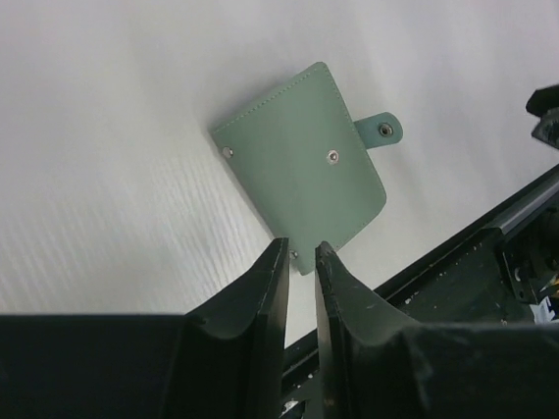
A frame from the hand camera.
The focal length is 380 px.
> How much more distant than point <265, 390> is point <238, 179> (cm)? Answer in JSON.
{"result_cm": 14.7}
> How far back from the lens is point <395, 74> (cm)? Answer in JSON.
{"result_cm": 30.5}
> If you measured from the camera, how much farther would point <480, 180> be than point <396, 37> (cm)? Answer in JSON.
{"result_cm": 5.0}
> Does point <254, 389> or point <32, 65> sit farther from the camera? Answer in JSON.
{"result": "point <32, 65>"}
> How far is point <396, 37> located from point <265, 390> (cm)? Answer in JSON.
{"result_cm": 31.1}
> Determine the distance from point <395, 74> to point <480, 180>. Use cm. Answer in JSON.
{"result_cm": 13.9}
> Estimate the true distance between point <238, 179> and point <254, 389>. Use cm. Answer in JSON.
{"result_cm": 16.9}
